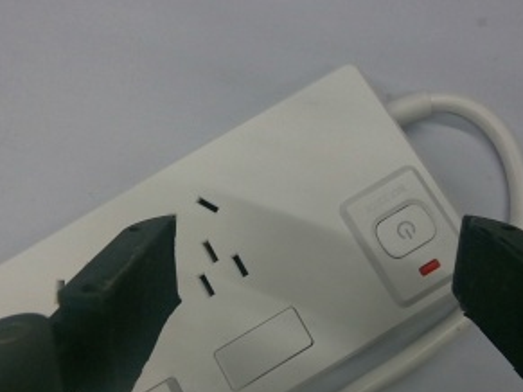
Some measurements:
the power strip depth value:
12.8cm
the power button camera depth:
12.4cm
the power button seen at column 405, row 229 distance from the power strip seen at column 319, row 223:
2.7cm
